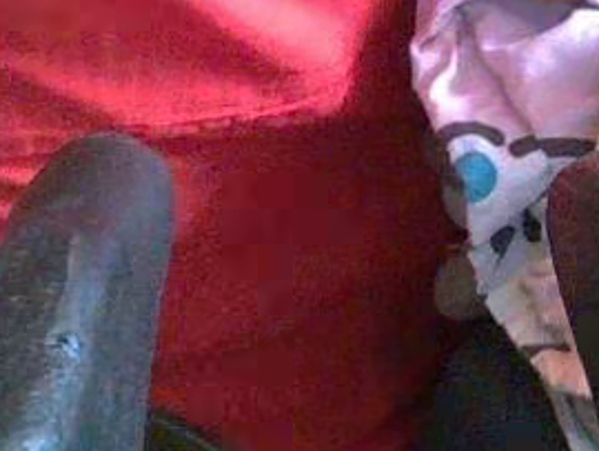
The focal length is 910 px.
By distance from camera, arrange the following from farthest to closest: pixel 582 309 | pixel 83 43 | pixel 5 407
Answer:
1. pixel 83 43
2. pixel 582 309
3. pixel 5 407

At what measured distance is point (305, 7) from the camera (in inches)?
15.89

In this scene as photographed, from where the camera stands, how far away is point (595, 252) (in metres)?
0.094

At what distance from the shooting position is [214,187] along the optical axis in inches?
18.87

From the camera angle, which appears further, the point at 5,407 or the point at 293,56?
the point at 293,56

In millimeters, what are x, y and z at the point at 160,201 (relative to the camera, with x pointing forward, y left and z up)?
(95, 15, 3)

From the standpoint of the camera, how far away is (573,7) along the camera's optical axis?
465 mm

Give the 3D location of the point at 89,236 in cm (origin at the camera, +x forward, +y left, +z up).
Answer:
(7.5, 1.8, -0.1)

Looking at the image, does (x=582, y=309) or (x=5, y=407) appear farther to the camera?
(x=582, y=309)

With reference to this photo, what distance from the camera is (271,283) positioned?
0.579 metres

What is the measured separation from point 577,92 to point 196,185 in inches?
7.99

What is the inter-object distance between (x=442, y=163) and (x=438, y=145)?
0.035 feet

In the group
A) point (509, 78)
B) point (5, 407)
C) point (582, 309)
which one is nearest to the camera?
point (5, 407)

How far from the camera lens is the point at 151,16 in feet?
1.122

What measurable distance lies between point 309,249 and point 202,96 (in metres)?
0.186

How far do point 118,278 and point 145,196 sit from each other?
16 millimetres

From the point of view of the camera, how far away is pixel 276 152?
1.582ft

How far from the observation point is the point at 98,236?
7.5 centimetres

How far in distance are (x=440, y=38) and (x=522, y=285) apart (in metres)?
0.142

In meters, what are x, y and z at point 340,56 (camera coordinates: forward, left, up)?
(0.457, -0.021, 0.087)

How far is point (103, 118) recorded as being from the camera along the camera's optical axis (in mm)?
388

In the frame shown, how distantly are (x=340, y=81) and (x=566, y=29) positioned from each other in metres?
0.121
